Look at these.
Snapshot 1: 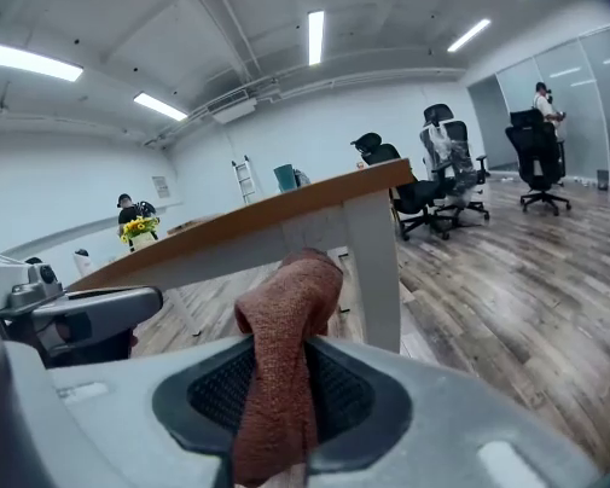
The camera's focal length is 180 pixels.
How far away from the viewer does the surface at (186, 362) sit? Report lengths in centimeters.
About 6 cm from the camera.
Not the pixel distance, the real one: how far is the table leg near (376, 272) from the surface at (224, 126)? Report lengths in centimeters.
Just about 480 cm.
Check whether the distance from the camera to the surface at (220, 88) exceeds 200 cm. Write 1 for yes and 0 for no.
1
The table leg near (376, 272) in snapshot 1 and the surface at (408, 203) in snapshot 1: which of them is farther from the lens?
The surface at (408, 203) in snapshot 1 is the more distant one.
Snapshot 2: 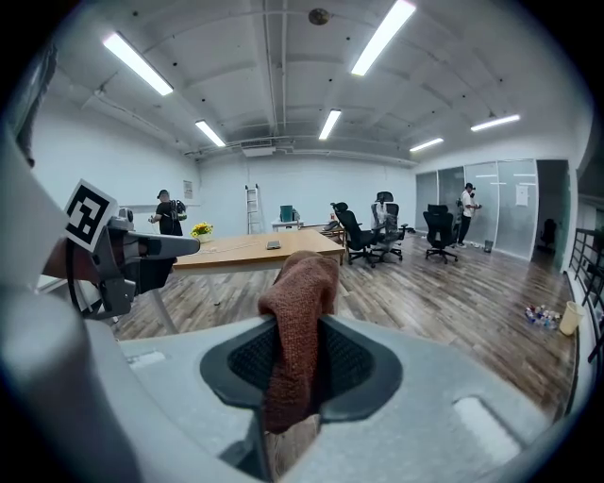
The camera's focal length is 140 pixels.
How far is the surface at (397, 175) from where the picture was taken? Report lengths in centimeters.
Maybe 458 cm.
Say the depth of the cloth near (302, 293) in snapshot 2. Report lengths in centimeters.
10 cm or so.
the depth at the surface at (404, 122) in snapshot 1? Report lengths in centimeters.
The surface at (404, 122) in snapshot 1 sits about 350 cm away.
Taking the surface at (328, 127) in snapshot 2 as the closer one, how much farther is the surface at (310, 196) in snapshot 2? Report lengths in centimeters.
Something like 184 cm.
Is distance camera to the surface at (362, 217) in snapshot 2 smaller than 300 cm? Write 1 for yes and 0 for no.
0
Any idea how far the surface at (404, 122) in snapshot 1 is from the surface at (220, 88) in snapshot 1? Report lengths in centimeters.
Roughly 409 cm in a straight line.
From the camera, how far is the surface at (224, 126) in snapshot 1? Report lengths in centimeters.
Its depth is about 358 cm.
